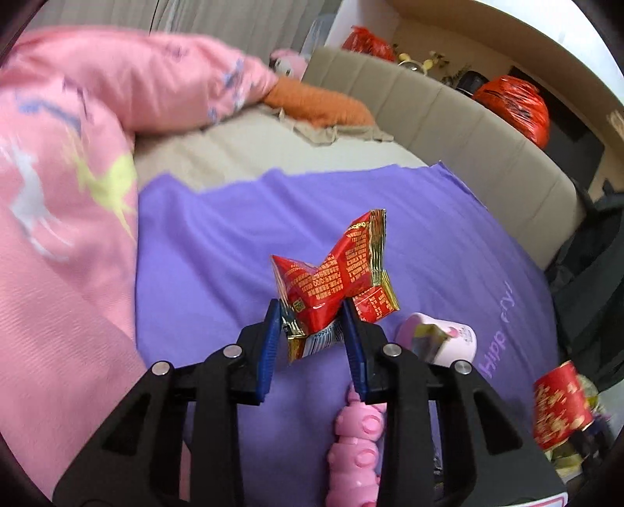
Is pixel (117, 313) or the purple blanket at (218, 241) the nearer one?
pixel (117, 313)
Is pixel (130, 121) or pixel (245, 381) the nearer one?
pixel (245, 381)
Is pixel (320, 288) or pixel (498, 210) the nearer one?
pixel (320, 288)
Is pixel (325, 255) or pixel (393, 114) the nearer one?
pixel (325, 255)
